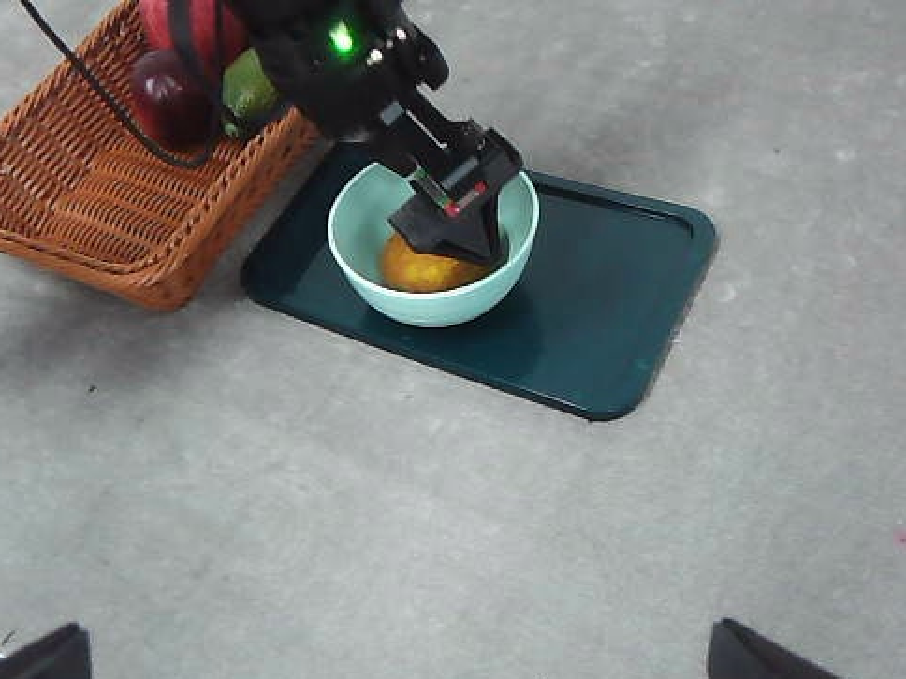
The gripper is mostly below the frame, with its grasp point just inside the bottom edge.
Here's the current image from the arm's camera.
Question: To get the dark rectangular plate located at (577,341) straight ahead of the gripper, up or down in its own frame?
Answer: down

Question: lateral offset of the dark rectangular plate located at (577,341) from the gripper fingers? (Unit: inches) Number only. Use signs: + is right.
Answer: 4.0

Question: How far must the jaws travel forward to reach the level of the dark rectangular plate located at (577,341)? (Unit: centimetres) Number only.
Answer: 37.0

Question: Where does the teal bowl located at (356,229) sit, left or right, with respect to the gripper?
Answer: left

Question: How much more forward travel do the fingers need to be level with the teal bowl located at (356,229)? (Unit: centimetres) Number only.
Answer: 40.5

